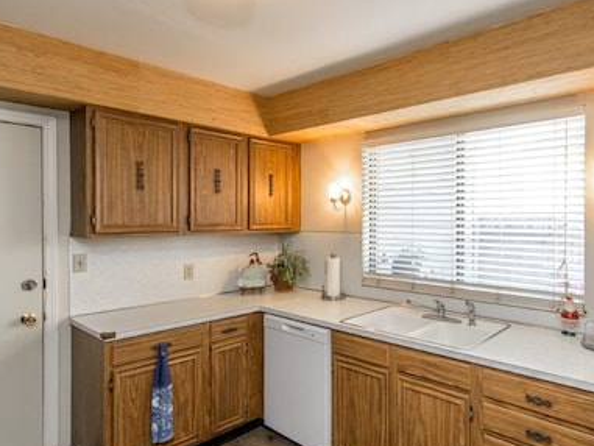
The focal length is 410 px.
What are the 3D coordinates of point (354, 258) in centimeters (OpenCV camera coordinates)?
(49, 28, 325)

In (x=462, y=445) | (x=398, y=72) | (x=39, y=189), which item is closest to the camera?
(x=462, y=445)

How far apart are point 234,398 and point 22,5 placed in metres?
2.47

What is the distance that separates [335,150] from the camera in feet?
11.1

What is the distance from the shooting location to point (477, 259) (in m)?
2.44

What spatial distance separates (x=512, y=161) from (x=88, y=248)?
9.01ft

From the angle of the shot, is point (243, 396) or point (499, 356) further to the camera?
point (243, 396)

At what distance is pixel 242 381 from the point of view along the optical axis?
2.95 m

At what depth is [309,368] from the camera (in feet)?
8.66

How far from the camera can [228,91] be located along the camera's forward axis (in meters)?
3.16

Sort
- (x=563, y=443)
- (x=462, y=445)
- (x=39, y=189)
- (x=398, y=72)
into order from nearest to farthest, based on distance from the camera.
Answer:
(x=563, y=443) < (x=462, y=445) < (x=398, y=72) < (x=39, y=189)

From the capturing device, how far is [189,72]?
290 cm

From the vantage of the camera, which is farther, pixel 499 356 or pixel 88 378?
pixel 88 378

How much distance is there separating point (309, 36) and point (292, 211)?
167 centimetres

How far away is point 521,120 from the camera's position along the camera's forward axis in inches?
85.1

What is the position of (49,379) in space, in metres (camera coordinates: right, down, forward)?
(-1.47, 0.96, 2.83)

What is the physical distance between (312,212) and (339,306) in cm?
97

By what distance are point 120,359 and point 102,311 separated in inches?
23.9

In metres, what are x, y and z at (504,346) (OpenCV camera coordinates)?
(1.03, 0.62, 1.85)

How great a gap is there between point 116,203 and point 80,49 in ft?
2.88

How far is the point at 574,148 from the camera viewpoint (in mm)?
1955

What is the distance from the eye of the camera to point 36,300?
2.81 m
